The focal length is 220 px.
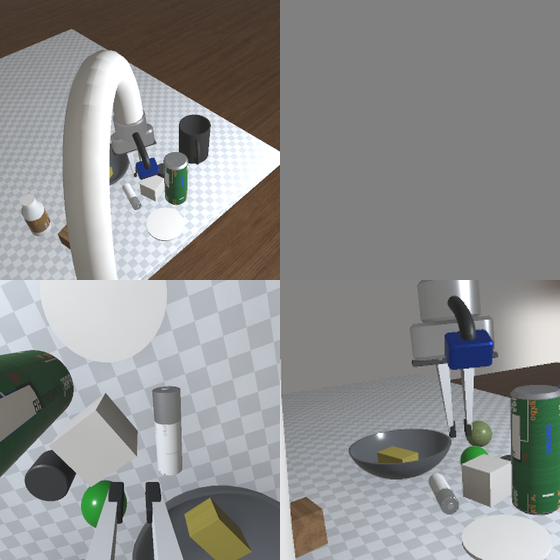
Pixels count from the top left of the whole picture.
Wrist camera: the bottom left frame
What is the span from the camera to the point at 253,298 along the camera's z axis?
0.500ft

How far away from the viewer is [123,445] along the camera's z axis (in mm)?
147

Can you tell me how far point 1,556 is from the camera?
0.248 meters

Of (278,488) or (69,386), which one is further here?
(278,488)

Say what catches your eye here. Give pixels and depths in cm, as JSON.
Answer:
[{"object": "coaster", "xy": [104, 315], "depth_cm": 15.3}, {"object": "can", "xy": [0, 416], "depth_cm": 8.4}, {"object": "block", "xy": [97, 441], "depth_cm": 14.6}, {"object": "bowl", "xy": [246, 513], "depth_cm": 21.6}, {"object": "ball", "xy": [96, 502], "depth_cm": 17.6}, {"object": "battery", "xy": [168, 429], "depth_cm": 16.6}]

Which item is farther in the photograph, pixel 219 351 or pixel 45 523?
pixel 45 523

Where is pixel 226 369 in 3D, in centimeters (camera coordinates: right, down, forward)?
(6.6, -3.9, 17.0)

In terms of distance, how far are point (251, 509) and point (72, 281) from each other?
24.0 centimetres

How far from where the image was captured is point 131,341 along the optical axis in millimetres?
159

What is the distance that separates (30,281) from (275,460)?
241 mm

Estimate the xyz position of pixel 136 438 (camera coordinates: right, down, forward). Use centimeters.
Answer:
(-0.3, 1.4, 17.3)

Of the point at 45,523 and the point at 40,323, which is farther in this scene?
the point at 45,523

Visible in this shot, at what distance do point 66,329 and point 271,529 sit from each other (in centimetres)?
24.7

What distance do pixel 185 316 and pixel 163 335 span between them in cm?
2.0

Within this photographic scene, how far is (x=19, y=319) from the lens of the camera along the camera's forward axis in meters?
0.158

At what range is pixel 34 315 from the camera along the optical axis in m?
0.157

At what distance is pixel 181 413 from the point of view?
0.184 metres

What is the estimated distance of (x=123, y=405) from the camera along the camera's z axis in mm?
181
